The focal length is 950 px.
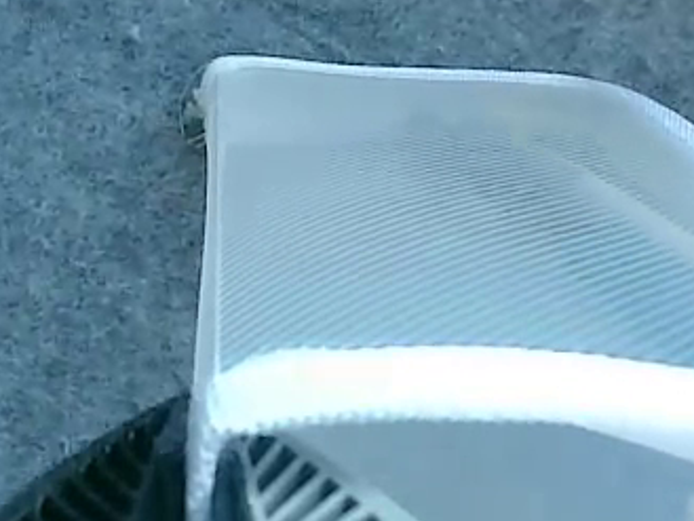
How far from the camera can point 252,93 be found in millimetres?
299

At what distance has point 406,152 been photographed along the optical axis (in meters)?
0.287

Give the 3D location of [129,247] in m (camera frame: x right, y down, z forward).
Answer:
(-0.068, -0.004, 0.295)

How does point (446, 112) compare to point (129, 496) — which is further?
point (446, 112)

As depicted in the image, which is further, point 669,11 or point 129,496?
point 669,11

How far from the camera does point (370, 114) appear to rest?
29.8 centimetres

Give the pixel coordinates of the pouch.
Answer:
[456,245]

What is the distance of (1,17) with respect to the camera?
0.305 m

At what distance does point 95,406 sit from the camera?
0.940 ft

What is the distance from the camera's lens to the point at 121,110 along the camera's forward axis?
302mm

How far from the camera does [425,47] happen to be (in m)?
0.309

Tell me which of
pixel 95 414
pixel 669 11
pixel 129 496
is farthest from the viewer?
pixel 669 11

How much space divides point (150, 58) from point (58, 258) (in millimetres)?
72

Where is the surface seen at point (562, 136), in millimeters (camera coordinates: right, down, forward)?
(63, -37, 297)

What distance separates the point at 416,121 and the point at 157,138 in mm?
82

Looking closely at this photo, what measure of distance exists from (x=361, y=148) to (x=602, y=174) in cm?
6.8

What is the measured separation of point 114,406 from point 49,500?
0.181 meters

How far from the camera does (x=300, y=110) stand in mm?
297
